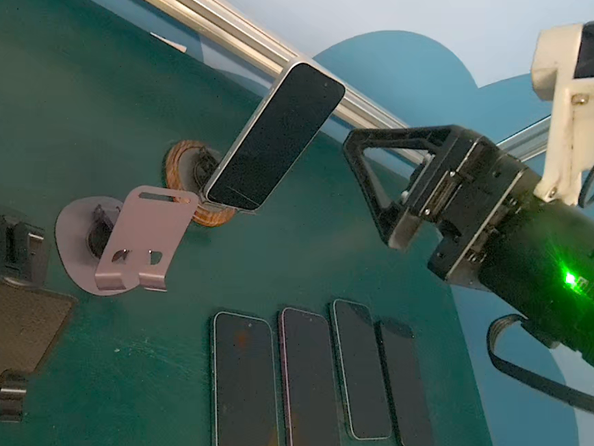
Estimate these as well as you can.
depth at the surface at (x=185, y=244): 43.9 cm
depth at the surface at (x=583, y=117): 25.4 cm
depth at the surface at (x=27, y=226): 30.3 cm
